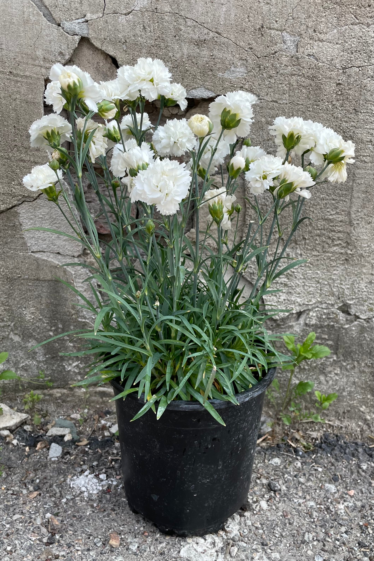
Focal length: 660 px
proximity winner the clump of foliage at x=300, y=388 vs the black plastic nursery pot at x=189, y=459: the black plastic nursery pot
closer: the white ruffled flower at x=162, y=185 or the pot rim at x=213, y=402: the white ruffled flower
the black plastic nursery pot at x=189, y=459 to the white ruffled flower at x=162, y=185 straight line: 306 mm
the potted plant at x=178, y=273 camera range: 681 mm
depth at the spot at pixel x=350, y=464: 864 mm
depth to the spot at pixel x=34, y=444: 880 mm
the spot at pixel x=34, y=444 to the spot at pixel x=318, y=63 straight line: 601 mm
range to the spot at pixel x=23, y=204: 839 mm
